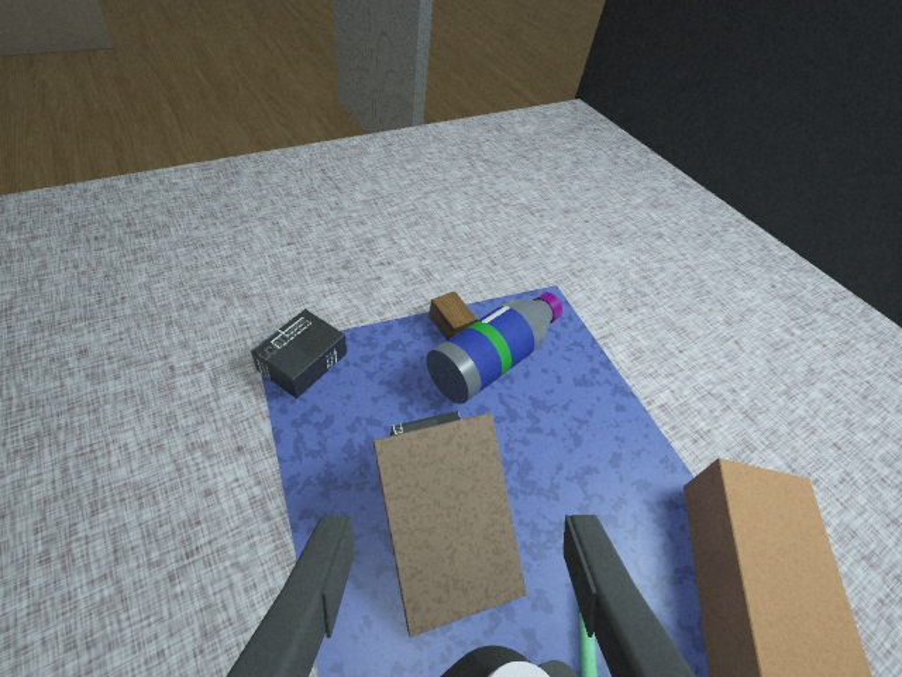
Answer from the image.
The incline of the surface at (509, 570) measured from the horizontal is 35°.
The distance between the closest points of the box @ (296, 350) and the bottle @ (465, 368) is 7.5 cm.
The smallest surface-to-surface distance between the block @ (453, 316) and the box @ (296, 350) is 9.4 cm.
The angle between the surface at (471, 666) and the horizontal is 68°.
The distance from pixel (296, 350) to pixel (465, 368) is 14.6 cm.
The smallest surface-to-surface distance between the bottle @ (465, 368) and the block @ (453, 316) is 0.6 cm.
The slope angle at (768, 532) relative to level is 0°.
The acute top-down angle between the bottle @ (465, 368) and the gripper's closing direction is 43°.
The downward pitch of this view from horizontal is 50°.
